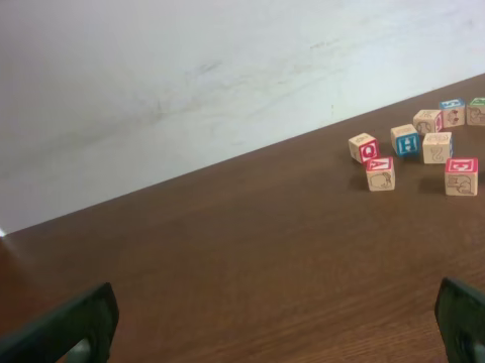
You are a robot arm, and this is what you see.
gripper advance needed to reach the pale beige block at column 438, row 142 = 31.3 centimetres
end effector lateral offset to the pale beige block at column 438, row 142 = Right by 19.6 centimetres
